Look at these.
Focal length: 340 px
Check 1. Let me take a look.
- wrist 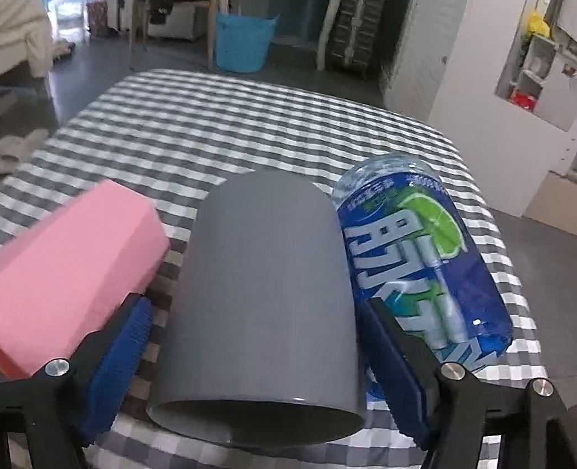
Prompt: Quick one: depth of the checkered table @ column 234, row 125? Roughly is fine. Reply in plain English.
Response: About 298 millimeters from the camera.

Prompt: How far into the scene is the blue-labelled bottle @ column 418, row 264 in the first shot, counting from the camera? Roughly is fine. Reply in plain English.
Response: Looks like 125 millimeters.

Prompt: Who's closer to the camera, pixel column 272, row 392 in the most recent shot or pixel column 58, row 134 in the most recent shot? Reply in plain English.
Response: Pixel column 272, row 392 in the most recent shot sits closer.

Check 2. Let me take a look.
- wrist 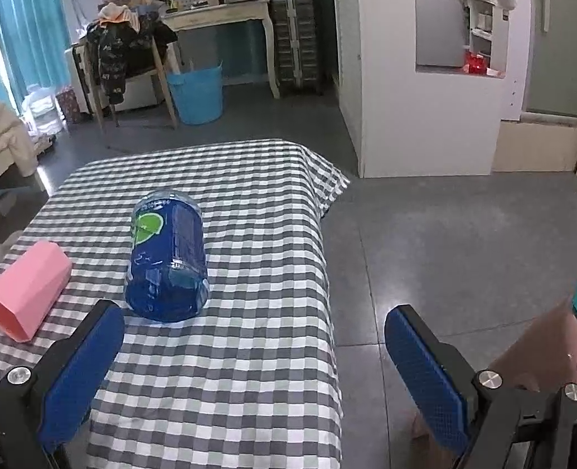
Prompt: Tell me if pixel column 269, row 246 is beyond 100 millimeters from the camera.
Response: yes

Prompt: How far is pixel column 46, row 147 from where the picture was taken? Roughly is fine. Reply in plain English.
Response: The depth is 2000 millimeters.

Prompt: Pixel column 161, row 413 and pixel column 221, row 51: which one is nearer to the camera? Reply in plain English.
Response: Going with pixel column 161, row 413.

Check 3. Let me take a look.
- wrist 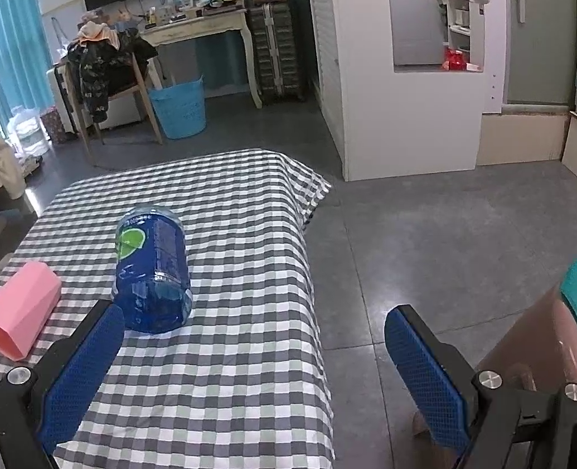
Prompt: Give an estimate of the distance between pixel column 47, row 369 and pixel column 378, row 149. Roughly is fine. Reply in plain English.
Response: Close to 1371 millimeters.

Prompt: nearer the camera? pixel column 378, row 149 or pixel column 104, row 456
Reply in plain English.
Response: It's pixel column 104, row 456.

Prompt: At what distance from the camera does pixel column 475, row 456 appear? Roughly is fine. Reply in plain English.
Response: The camera is 50 millimeters from pixel column 475, row 456.

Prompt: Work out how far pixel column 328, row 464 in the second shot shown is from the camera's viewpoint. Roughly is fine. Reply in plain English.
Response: Its depth is about 184 millimeters.

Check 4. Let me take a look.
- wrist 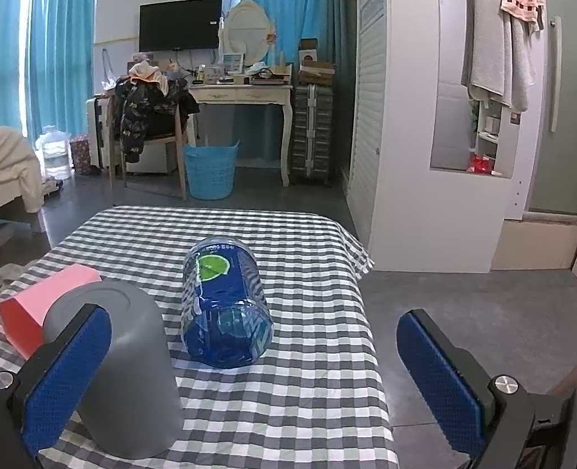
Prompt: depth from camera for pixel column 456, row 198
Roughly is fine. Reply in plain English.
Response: The depth is 1259 millimeters.

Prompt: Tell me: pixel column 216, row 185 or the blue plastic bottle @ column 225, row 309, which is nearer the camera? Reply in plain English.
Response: The blue plastic bottle @ column 225, row 309 is the nearer one.

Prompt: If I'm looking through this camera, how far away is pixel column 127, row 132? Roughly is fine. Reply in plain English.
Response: 1621 millimeters.

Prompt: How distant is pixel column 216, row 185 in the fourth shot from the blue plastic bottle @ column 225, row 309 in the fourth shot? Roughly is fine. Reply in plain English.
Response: Just about 1932 millimeters.

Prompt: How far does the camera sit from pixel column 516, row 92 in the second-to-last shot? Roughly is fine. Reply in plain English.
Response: About 1194 millimeters.

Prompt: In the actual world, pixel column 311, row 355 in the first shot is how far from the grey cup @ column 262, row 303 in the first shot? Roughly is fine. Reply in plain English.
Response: It's about 20 millimeters.

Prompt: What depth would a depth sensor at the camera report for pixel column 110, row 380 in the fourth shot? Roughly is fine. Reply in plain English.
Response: Approximately 141 millimeters.

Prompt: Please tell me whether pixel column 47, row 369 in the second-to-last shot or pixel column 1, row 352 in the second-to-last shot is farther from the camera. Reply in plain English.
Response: It's pixel column 1, row 352 in the second-to-last shot.

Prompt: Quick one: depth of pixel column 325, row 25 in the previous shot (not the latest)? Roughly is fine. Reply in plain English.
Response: Somewhere near 1292 millimeters.

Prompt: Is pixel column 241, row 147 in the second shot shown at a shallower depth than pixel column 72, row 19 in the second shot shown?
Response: yes

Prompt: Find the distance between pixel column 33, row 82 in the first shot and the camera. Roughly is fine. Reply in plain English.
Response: I'd say 1163 millimeters.

